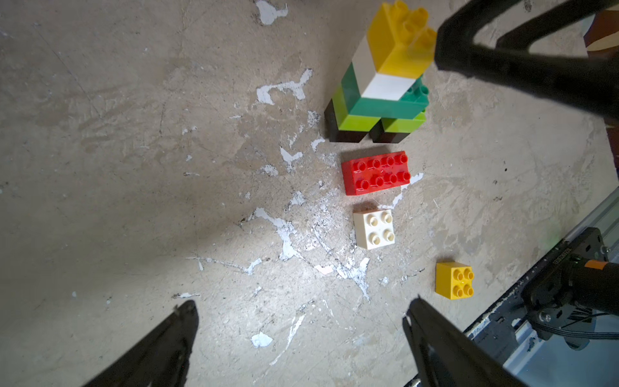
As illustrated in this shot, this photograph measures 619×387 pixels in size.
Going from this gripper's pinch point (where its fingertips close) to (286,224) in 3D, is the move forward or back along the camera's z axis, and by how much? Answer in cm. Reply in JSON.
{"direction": "forward", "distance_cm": 10.2}

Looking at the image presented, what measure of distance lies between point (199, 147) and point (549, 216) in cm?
48.1

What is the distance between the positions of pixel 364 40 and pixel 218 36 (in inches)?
4.90

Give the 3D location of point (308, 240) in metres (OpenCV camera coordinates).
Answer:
(0.001, 0.044, 0.203)

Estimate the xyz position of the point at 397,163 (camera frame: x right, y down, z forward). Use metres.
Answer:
(0.090, -0.025, 0.216)

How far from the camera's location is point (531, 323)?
29.6cm

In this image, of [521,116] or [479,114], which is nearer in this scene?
[479,114]

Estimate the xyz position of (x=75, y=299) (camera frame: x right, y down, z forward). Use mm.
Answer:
(-158, 70, 148)

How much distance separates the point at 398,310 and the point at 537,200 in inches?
10.80

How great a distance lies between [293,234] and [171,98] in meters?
0.145

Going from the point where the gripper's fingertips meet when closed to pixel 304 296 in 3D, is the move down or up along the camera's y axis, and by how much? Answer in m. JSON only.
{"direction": "down", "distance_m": 0.041}

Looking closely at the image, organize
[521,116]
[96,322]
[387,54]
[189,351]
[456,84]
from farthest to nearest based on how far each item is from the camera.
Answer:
1. [521,116]
2. [456,84]
3. [96,322]
4. [387,54]
5. [189,351]

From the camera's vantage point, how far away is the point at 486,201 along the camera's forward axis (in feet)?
0.928

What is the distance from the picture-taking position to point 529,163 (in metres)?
0.315

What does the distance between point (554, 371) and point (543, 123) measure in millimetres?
337

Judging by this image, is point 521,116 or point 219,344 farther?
point 521,116

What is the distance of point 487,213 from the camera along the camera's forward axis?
0.282 metres

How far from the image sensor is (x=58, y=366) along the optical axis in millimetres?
144

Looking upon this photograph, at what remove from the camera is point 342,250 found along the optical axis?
21.4cm

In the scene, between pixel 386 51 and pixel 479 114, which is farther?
pixel 479 114

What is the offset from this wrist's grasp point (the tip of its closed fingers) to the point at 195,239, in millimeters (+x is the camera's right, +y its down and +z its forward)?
(-89, -13, 78)

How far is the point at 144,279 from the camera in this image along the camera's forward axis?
161 mm

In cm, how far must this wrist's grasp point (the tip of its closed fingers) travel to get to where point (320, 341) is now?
13.6

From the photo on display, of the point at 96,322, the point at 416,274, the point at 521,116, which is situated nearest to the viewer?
the point at 96,322

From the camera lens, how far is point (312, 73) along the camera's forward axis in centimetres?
21.1

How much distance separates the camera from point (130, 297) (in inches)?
6.23

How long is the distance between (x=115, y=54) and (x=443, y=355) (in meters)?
0.254
